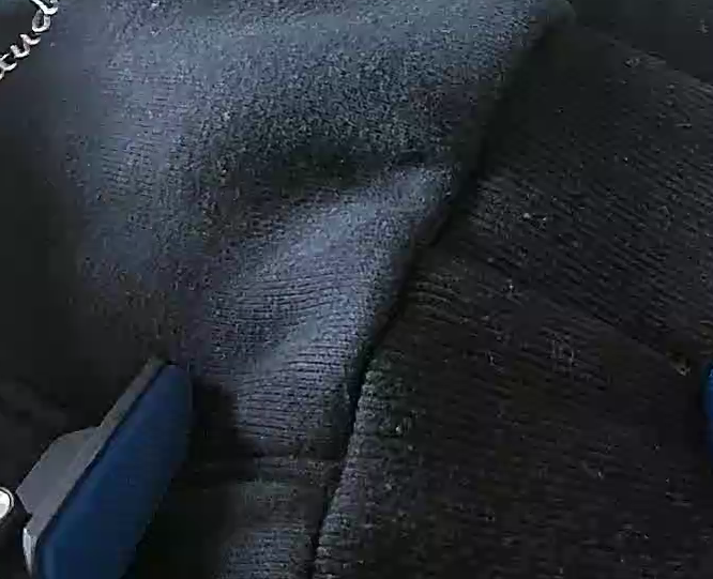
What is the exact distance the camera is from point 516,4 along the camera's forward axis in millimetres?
119

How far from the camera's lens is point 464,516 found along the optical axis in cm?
9.1

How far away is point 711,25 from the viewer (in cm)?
15.8

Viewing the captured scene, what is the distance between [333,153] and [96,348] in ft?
0.203

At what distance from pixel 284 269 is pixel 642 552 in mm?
77

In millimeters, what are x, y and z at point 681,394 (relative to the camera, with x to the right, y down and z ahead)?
(56, 20, 104)

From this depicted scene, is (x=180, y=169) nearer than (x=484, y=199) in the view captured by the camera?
No

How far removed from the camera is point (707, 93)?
4.52 inches

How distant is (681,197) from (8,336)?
0.139m

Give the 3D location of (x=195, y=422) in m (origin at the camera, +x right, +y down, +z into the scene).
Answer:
(-0.029, 0.024, 0.115)

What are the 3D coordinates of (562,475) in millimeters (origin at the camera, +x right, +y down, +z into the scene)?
(31, 29, 95)

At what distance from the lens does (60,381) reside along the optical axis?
12.5 centimetres

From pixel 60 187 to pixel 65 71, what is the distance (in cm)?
3.6

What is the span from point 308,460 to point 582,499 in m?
0.043

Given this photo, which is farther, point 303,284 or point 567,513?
point 303,284

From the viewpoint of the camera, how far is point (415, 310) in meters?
0.103

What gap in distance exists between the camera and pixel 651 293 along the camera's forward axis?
0.108 meters

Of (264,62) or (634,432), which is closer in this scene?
(634,432)

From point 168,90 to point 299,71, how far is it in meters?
0.033

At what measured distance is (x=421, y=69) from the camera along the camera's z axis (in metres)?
0.118

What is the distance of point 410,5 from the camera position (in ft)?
0.418
